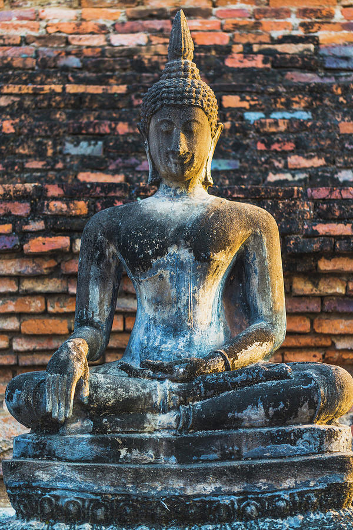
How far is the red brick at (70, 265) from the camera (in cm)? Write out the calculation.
Edges: (60, 265), (78, 265)
Actual size ≈ 10.2 cm
Size in pixels = 78 - 60 = 18 px
Focal length ≈ 750 px
Distance from the camera = focal length · actual size / size in pixels = 750 · 10.2 / 18 = 425.0 cm
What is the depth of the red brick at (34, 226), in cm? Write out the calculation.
Edges: (22, 226), (44, 226)
Actual size ≈ 13.5 cm
Size in pixels = 44 - 22 = 22 px
Distance from the camera = focal length · actual size / size in pixels = 750 · 13.5 / 22 = 460.2 cm
